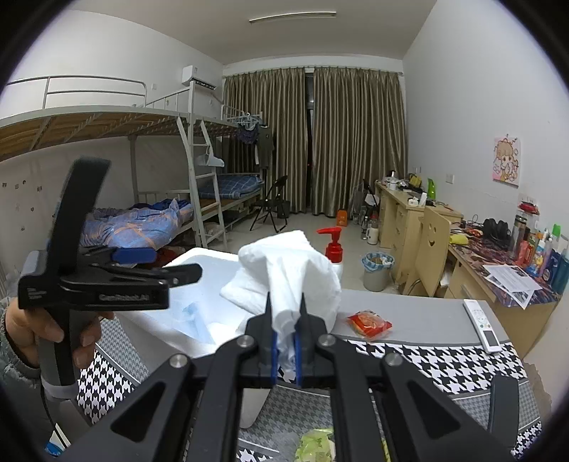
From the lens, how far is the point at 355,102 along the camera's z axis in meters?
3.005

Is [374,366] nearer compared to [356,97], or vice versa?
[374,366]

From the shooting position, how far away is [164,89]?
2178mm

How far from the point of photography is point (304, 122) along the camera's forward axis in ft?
11.041

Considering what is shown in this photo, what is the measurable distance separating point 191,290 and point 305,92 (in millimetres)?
3955

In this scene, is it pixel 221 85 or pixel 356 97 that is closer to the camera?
pixel 356 97

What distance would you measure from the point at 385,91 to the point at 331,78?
3.154 ft

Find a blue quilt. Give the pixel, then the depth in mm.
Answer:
(131, 227), 1232 mm

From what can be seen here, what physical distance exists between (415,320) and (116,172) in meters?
2.817

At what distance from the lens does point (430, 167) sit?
7.041ft

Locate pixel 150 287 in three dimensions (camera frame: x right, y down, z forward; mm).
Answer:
(-90, 30, 125)

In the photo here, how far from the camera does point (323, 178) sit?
3.645 metres

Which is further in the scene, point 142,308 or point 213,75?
point 213,75

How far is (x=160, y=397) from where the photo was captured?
0.051 metres

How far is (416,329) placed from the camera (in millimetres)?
364

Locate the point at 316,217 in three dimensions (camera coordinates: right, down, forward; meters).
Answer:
(0.550, -0.426, 3.759)

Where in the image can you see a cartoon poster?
(506, 159)

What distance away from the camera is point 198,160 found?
6.438 feet

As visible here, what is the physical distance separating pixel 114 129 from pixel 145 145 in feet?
2.895

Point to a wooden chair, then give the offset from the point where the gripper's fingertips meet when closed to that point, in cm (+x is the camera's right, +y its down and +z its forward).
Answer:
[432, 249], offset (78.2, 0.1, 83.8)
